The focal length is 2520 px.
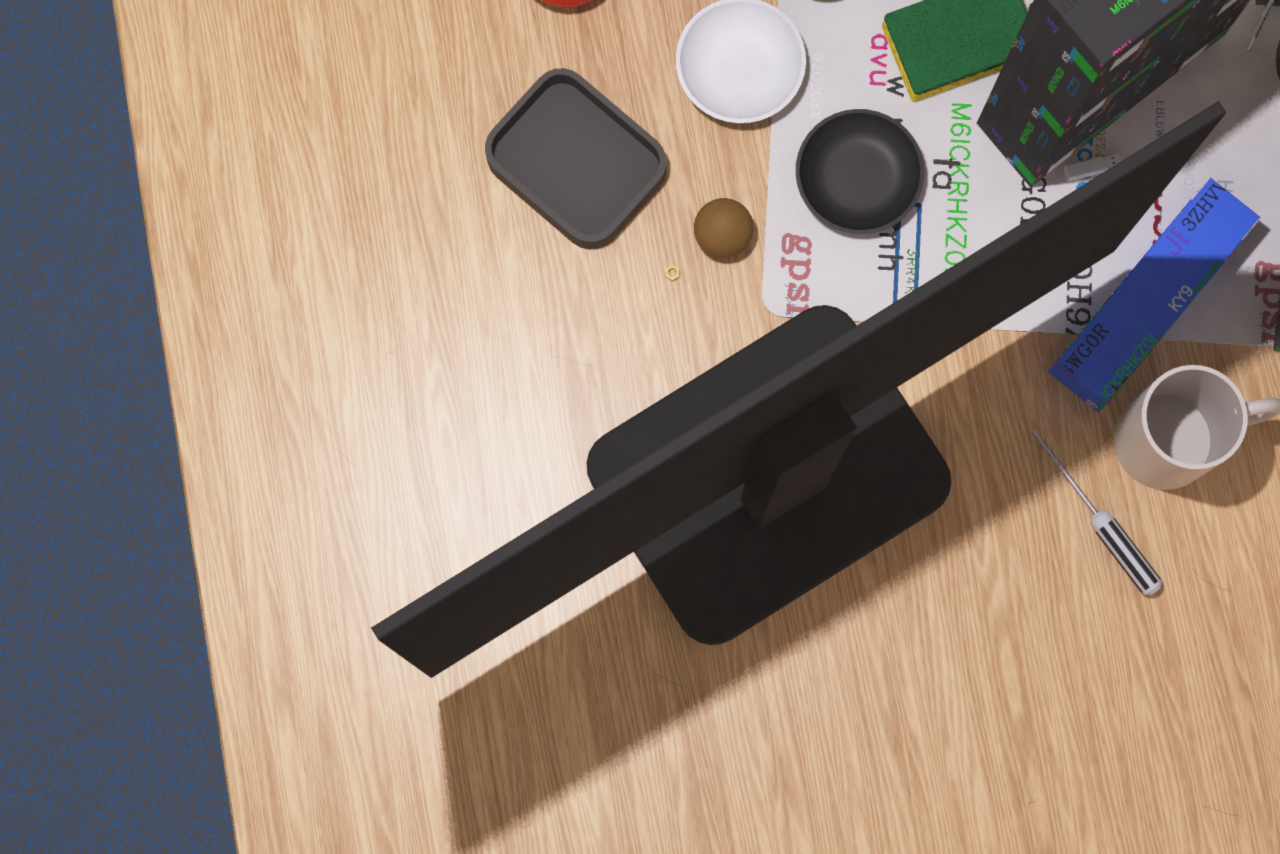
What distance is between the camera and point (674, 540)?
1764 mm

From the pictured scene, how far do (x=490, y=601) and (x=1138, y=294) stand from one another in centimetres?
55.6

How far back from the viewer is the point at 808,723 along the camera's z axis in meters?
1.756

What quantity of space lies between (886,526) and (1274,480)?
27.9 centimetres

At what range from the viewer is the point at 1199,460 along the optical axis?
5.843ft

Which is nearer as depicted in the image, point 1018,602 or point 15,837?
point 1018,602

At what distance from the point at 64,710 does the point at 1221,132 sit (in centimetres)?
129.7

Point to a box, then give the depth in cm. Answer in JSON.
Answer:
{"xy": [1154, 295], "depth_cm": 176.0}

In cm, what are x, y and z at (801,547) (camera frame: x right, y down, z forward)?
(11.3, 8.4, 176.3)

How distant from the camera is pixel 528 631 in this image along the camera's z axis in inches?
69.55

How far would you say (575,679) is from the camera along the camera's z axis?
1761 millimetres

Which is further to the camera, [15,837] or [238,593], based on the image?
[15,837]

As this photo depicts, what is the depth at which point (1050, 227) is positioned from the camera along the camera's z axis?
4.593 ft

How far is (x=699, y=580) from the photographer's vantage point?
1.759m

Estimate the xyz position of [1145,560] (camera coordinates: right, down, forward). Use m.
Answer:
(0.354, 0.093, 1.762)

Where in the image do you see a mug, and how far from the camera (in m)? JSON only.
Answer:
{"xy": [1185, 426], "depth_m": 1.785}

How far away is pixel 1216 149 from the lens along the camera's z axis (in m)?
1.818

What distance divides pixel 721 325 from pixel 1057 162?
266mm
